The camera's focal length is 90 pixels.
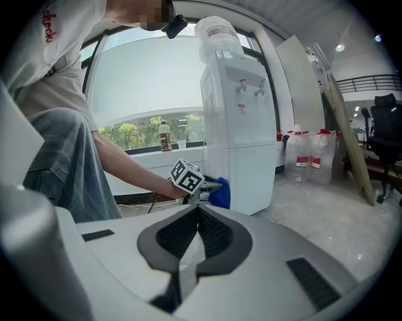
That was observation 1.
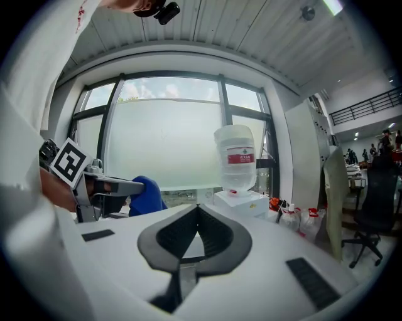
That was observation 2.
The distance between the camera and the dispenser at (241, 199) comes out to 50.9 cm.
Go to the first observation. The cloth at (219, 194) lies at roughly 36.1 cm from the camera.
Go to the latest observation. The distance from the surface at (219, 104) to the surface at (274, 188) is 162.7 cm.
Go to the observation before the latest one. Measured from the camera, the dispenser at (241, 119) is 36.1 cm away.
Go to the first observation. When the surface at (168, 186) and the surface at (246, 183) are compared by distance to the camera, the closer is the surface at (168, 186).
